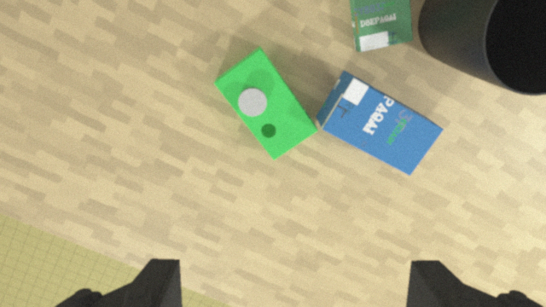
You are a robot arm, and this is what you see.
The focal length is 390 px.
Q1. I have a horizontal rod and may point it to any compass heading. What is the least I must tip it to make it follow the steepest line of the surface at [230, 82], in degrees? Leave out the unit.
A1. 0

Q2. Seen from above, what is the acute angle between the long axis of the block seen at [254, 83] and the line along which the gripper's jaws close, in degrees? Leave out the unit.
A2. 54

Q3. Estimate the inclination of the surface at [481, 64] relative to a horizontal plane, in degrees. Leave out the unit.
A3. 90

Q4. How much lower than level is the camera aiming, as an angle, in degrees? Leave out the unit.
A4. 69

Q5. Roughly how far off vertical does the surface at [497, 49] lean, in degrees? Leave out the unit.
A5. 3

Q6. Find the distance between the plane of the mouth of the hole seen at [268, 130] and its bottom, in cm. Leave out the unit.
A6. 1

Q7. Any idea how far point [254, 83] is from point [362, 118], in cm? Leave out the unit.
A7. 9

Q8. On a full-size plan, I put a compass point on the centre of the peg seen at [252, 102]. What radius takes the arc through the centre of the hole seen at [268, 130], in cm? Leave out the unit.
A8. 3

